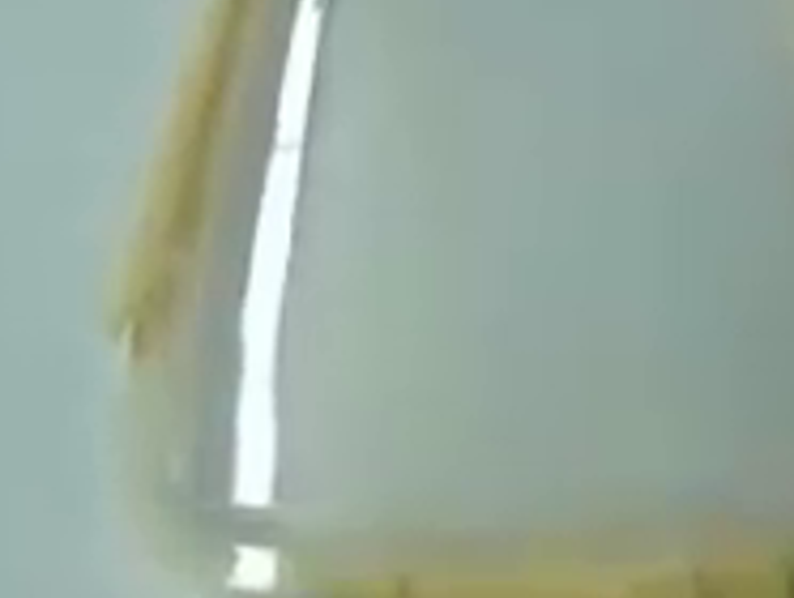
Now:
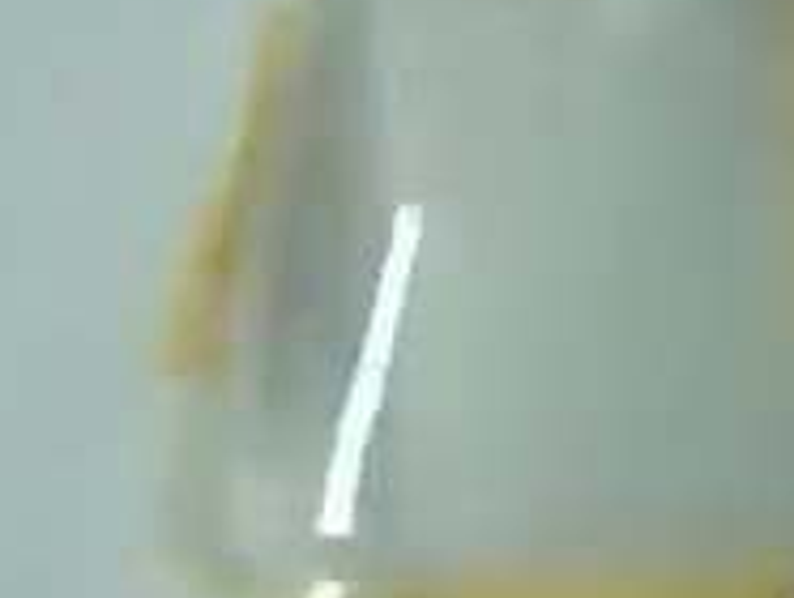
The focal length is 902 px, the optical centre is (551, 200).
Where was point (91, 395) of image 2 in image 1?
out of view
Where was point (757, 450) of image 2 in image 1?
out of view
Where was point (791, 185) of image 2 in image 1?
out of view
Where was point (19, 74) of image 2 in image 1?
out of view
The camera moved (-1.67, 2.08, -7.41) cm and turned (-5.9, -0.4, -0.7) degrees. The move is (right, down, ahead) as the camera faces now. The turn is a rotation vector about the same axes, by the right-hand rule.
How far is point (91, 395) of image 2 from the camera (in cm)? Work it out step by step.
Same point in image 1: out of view, so can't triangulate
Depth ~ 20.1 cm
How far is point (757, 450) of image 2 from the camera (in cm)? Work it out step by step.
Same point in image 1: out of view, so can't triangulate
Depth ~ 18.4 cm
